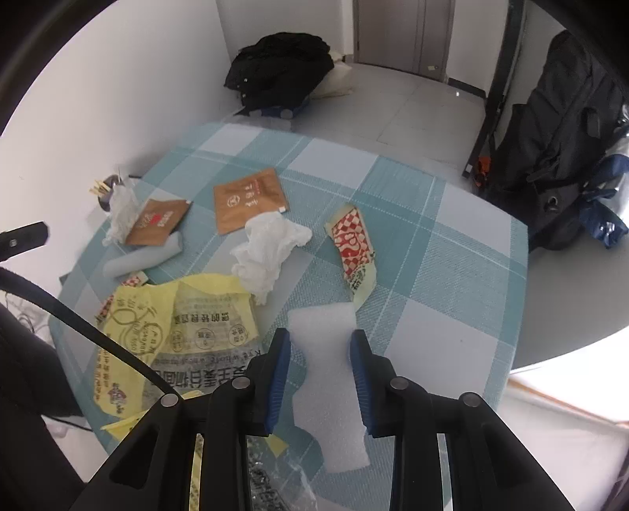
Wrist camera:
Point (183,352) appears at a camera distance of 0.127 meters.
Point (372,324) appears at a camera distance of 0.146 meters.
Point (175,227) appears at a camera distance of 0.206 meters.
